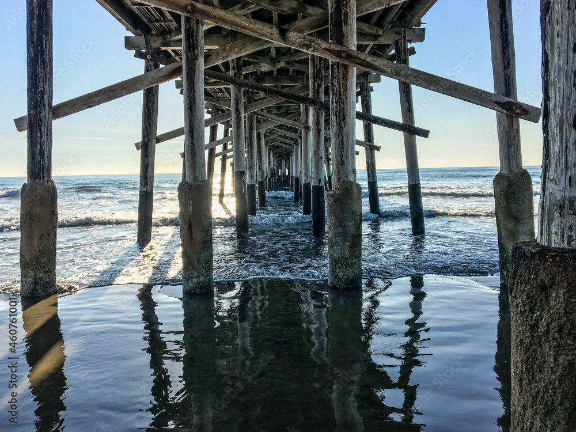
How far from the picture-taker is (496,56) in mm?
3797

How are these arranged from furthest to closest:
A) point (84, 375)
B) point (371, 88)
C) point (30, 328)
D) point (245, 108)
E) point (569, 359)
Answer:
point (371, 88)
point (245, 108)
point (30, 328)
point (84, 375)
point (569, 359)

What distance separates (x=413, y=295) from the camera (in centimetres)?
376

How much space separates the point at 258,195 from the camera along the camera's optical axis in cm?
1471

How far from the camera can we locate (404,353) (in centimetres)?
251

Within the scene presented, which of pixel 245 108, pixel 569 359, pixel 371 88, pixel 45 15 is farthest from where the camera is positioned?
pixel 371 88

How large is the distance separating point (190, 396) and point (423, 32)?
278 inches

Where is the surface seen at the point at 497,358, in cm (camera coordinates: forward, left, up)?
(241, -135, -92)

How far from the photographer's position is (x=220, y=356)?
2.52m

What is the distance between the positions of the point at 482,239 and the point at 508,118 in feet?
12.1

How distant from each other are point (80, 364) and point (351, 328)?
1947 mm

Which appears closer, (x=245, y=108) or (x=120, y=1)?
(x=120, y=1)

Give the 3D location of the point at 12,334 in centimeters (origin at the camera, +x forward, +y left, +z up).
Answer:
(297, 219, -95)

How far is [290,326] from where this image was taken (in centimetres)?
303

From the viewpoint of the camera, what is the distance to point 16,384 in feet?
7.29

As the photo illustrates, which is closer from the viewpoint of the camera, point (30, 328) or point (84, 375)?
point (84, 375)

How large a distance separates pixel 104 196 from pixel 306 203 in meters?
18.5

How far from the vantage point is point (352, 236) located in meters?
3.85

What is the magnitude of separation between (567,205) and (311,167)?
264 inches

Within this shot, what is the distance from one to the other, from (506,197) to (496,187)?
0.48 feet

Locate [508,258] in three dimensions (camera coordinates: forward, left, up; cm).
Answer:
(381, -224, -44)

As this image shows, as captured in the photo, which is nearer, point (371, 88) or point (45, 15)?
point (45, 15)

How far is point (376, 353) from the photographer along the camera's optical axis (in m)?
2.52
